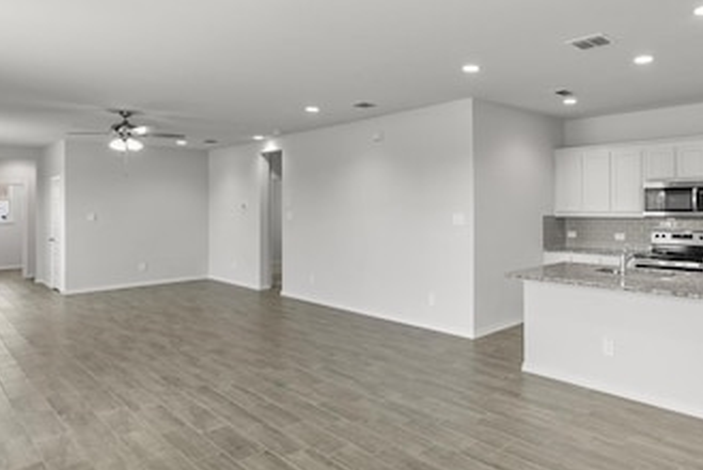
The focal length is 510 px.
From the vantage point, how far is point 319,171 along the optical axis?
26.0 feet

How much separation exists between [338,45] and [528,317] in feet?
9.16

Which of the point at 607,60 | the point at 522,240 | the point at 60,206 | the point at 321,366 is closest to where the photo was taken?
the point at 607,60

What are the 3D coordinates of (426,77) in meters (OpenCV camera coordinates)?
(0.73, -1.47, 4.60)

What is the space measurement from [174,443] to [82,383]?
1.78 metres

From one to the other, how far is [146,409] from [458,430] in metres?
2.35

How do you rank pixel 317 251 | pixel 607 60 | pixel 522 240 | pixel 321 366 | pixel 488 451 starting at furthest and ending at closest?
pixel 317 251, pixel 522 240, pixel 321 366, pixel 607 60, pixel 488 451

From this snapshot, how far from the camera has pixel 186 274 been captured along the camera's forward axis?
36.6 feet

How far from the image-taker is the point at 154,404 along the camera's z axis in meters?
4.48

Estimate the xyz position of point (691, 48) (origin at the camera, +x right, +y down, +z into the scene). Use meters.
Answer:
(2.59, -1.42, 3.29)

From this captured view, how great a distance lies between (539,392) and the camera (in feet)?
13.0

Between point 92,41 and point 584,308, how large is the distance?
4.20 meters

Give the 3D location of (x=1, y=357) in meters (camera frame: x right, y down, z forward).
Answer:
(-3.31, 1.15, 6.24)

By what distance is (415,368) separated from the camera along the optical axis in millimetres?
4796

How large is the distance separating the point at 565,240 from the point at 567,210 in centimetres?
52

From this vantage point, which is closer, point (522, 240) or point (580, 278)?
point (580, 278)

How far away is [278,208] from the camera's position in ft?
40.5

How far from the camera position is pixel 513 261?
5973mm

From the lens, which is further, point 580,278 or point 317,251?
point 317,251

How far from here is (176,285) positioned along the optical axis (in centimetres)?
1058

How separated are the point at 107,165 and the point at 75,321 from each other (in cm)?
351

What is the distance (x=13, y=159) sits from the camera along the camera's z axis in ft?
41.6

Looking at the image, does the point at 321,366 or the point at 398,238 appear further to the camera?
the point at 398,238
